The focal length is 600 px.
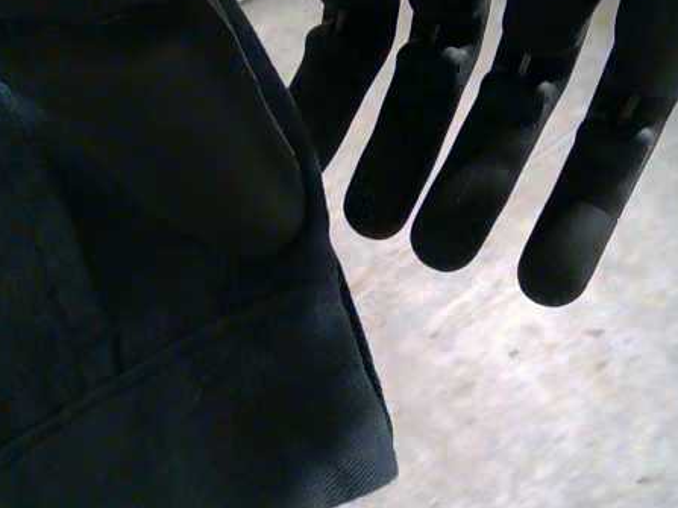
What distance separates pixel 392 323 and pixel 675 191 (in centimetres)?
56.2

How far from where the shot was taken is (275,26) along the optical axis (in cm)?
109.7

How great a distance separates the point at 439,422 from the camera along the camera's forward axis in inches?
30.68

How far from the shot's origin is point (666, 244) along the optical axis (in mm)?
942

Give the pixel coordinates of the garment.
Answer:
(73, 429)

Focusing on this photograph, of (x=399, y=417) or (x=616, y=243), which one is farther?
(x=616, y=243)

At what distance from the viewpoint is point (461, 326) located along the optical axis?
848 mm

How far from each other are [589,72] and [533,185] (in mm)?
303

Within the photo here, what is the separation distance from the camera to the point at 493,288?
88.0 cm

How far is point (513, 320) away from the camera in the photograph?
33.77 inches

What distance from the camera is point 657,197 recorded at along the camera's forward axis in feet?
3.235

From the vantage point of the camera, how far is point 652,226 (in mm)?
957

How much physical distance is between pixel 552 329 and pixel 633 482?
0.231 meters

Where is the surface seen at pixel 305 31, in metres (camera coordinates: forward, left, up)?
(1.097, 0.059, 0.399)

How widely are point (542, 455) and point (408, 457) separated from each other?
18.0 cm

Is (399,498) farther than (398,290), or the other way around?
(398,290)

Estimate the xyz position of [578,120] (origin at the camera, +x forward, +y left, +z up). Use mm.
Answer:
(1052, -426, 237)
